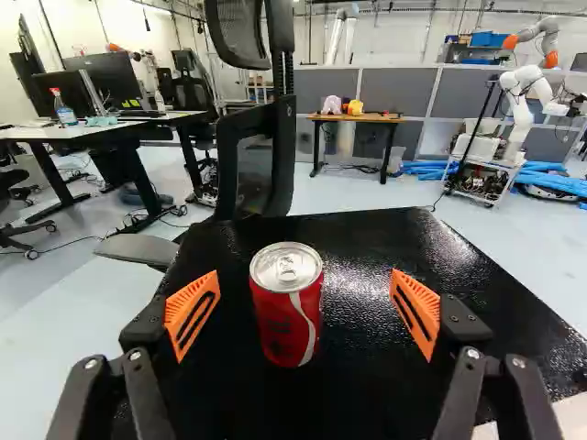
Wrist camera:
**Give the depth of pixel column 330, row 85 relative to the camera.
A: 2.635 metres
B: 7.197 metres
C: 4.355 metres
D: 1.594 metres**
A: 2.635 metres

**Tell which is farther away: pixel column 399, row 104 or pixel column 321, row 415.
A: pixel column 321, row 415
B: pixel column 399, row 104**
B: pixel column 399, row 104

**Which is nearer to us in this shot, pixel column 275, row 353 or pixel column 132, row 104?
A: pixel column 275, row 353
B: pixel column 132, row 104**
A: pixel column 275, row 353

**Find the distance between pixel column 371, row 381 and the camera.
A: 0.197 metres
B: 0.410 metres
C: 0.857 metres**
A: 0.197 metres

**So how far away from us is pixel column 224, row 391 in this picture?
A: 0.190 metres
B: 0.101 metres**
A: 0.190 metres

